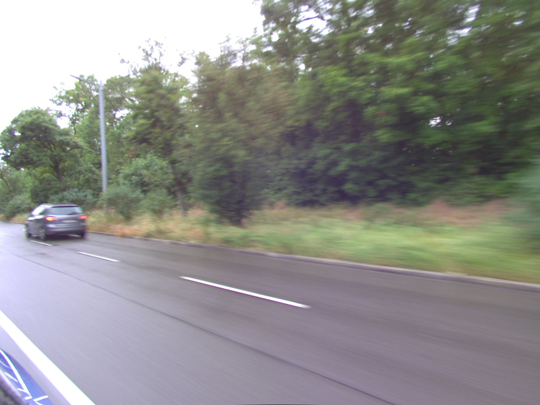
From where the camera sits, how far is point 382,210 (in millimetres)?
14083

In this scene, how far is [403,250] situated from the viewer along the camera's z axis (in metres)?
7.29

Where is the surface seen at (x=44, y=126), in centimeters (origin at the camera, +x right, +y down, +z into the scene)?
(-1516, -497, 2315)

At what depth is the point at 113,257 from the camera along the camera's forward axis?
32.5 feet

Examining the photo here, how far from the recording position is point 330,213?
15493mm

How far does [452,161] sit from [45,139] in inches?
1027

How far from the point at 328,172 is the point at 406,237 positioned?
10548mm

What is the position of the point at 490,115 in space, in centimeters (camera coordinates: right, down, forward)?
(836, -319, 1247)

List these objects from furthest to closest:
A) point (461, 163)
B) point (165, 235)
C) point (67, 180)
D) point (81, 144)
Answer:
point (81, 144), point (67, 180), point (461, 163), point (165, 235)

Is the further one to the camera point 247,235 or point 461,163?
point 461,163

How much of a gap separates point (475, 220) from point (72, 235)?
1576 centimetres

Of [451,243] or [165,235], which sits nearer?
[451,243]

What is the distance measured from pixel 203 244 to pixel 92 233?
246 inches

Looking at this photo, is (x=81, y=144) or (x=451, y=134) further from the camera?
(x=81, y=144)

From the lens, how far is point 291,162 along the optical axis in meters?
18.3

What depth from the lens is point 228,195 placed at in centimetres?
1194

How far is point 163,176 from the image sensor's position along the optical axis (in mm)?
28245

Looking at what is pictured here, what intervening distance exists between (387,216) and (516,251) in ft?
23.9

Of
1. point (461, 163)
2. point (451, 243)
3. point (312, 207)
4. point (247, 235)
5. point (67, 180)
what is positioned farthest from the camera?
point (67, 180)

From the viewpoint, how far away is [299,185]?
18.7 meters

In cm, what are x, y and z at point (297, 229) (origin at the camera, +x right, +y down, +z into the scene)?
(88, 83, 1068)

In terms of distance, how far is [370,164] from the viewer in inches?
620

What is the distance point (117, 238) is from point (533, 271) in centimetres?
1535
